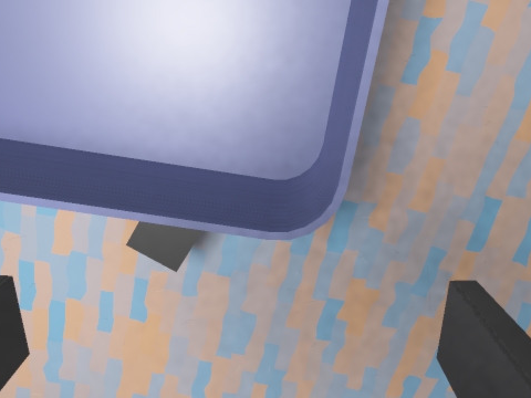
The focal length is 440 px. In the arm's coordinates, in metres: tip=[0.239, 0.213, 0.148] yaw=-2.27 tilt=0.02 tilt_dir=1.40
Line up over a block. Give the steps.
Block: at (163, 242)
Where the gripper would land: (260, 168)
Offset right in the picture ≈ -0.050 m
Offset up in the picture ≈ -0.033 m
Picture right, in the arm's axes = (cos(yaw), sin(yaw)) = (cos(-2.27), sin(-2.27)) = (-0.644, -0.765)
Picture up, in the arm's axes = (-sin(yaw), cos(yaw)) = (0.765, -0.644)
Move = offset right · picture right + offset up · picture up = -0.050 · (-0.644, -0.765) + (-0.033) · (0.765, -0.644) = (0.007, 0.060) m
New position = tip + move = (0.239, 0.213) + (0.007, 0.060) = (0.246, 0.273) m
Distance to move = √(0.007² + 0.060²) = 0.060 m
Lined up before moving (within 0.02 m)? 0.060 ≥ 0.02, so no
